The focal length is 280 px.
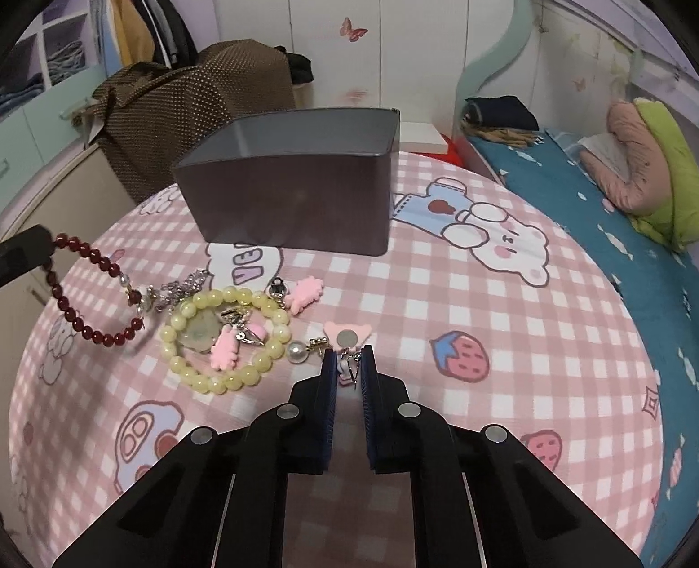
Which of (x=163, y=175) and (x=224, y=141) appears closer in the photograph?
(x=224, y=141)

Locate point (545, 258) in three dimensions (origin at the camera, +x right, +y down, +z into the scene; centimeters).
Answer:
(14.1, -1.9, 16.5)

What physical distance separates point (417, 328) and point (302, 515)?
0.106m

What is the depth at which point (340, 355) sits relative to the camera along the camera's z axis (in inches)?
5.04

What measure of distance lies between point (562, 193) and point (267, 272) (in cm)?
101.9

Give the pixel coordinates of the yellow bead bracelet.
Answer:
(226, 335)

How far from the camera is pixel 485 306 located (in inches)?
5.67

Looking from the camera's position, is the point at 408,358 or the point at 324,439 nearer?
the point at 324,439

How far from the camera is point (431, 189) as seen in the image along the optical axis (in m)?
0.219

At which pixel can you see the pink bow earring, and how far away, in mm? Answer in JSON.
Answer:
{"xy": [348, 339], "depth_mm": 133}

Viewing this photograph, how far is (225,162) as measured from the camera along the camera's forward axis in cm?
13.6

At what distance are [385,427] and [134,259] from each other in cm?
24.5

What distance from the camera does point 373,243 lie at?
165mm

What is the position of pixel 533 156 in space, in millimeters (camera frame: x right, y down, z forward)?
(778, -543, 894)

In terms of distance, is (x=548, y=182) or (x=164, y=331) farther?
(x=548, y=182)

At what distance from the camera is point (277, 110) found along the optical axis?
0.770 m

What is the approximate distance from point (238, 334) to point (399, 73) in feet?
4.509

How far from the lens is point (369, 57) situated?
96.1cm

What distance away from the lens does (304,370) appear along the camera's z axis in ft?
0.421
